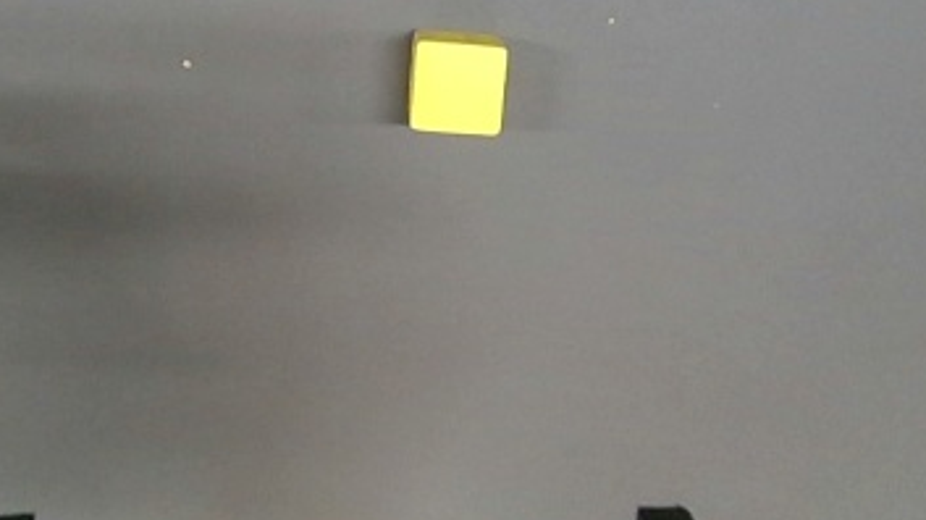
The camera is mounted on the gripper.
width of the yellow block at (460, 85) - 2in.
